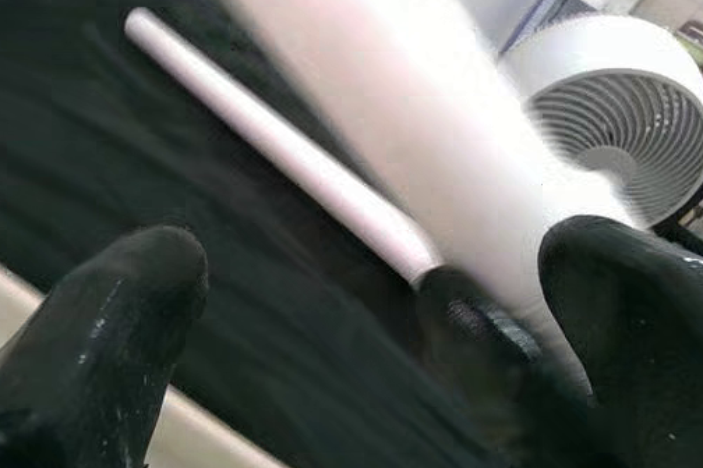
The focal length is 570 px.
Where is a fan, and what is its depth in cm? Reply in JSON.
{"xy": [615, 95], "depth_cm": 80.4}
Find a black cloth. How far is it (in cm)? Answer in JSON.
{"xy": [27, 124], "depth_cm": 37.3}
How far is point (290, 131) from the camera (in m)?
0.45
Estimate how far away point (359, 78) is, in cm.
11.4
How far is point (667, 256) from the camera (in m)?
0.07
